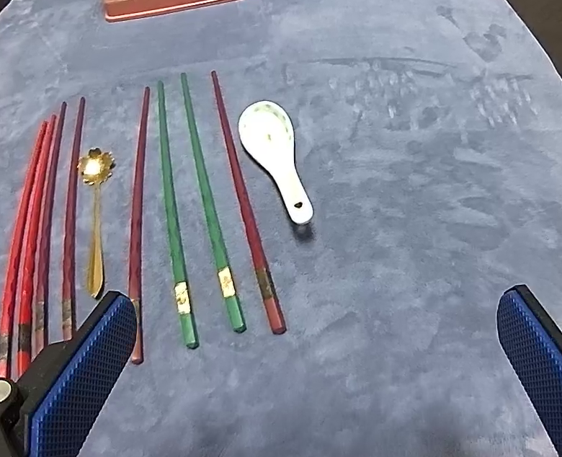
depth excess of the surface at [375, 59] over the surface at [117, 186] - 5.8 centimeters
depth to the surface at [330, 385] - 22.9 centimeters
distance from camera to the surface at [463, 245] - 26.7 centimeters
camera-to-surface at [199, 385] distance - 23.5 centimeters
